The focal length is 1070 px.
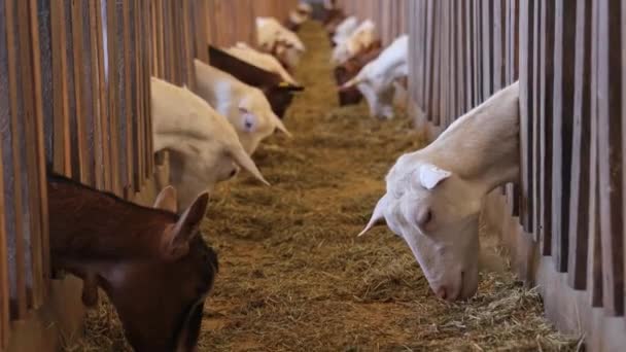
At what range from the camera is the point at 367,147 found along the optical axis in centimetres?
1049

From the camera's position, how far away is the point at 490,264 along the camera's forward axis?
5.39 meters

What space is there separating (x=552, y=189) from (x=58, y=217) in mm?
2053

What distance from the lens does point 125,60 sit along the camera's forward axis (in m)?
6.07

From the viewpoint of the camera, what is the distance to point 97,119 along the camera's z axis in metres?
5.32

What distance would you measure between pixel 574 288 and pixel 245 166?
3.11m

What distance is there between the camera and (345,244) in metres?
6.62

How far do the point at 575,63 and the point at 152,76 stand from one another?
148 inches

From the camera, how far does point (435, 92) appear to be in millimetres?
9180

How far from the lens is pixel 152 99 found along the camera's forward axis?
6.99 meters

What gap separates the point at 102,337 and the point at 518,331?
5.94 ft

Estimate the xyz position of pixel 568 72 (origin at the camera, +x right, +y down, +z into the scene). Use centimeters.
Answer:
(104, -42, 435)

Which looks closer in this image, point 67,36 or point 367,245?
point 67,36

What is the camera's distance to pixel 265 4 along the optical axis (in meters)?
19.4

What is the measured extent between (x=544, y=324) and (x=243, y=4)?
10.4m

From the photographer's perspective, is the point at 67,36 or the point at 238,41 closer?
the point at 67,36

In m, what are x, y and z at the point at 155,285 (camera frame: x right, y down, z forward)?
(-0.58, 0.41, 3.97)

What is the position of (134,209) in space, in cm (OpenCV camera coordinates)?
(-70, 13, 420)

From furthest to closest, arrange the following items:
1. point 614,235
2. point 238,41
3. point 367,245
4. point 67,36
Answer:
point 238,41 → point 367,245 → point 67,36 → point 614,235

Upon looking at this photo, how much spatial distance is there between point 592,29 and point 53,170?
7.38ft

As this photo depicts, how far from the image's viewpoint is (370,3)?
18.0 meters

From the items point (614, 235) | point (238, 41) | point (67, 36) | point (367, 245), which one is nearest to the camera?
point (614, 235)
